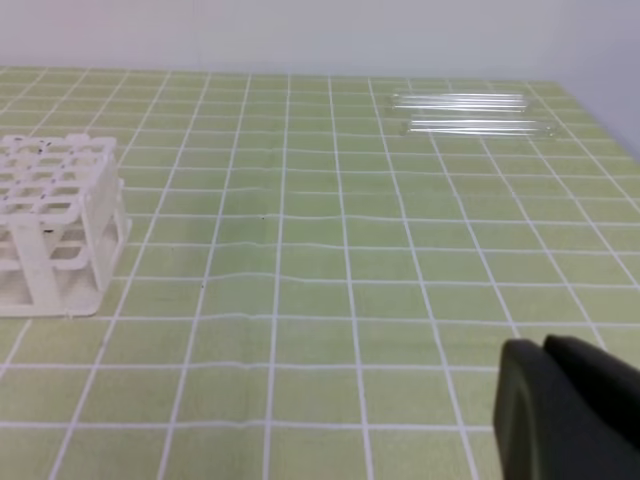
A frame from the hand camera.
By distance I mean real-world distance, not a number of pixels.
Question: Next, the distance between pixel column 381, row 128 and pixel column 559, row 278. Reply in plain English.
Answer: Somewhere around 269 mm.

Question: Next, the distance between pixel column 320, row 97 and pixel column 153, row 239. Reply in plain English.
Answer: Somewhere around 327 mm.

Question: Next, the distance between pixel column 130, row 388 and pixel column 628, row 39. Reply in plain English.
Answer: Somewhere around 712 mm.

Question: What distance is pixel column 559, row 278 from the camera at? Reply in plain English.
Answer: That's 410 mm.

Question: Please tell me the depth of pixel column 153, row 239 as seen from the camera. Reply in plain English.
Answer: The camera is 430 mm from pixel column 153, row 239.

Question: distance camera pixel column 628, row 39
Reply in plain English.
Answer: 732 mm from the camera.

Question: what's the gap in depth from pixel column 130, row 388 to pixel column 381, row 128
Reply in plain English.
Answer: Something like 303 mm.

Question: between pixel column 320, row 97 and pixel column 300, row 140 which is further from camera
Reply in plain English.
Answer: Pixel column 320, row 97 is further.

